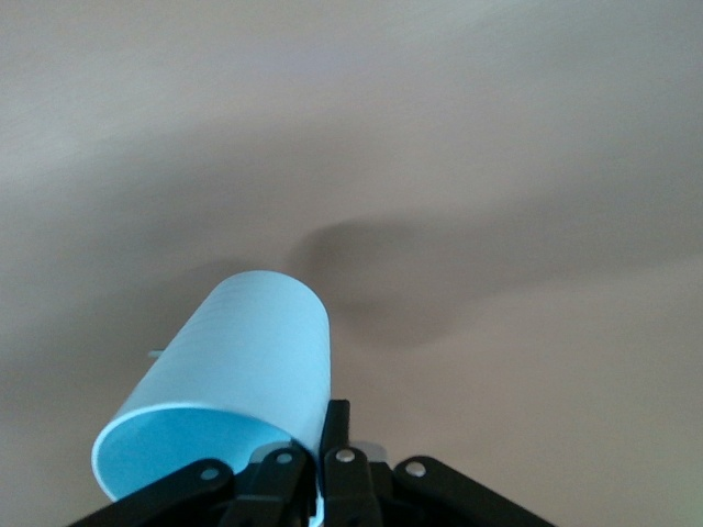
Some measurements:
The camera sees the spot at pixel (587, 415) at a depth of 28.3 cm.
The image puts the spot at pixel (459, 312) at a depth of 25.2 cm.
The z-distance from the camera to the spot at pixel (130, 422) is 14.1 cm.
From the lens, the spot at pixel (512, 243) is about 23.4 cm away.
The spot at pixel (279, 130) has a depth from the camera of 21.2 cm.
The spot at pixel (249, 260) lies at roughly 24.0 cm from the camera.
